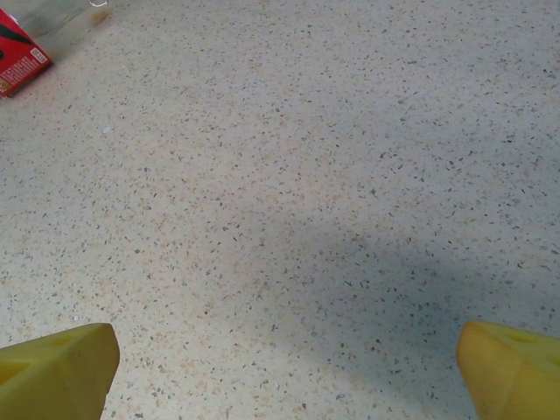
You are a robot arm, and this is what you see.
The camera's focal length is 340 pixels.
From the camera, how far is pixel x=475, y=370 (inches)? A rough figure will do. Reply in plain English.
It's 3 in away.
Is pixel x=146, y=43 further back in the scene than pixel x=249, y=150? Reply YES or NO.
YES
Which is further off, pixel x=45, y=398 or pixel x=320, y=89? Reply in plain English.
Pixel x=320, y=89 is further.
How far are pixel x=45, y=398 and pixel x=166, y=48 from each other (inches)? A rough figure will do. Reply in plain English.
I get 14 in.
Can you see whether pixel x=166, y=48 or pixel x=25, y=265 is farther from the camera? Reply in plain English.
That would be pixel x=166, y=48.
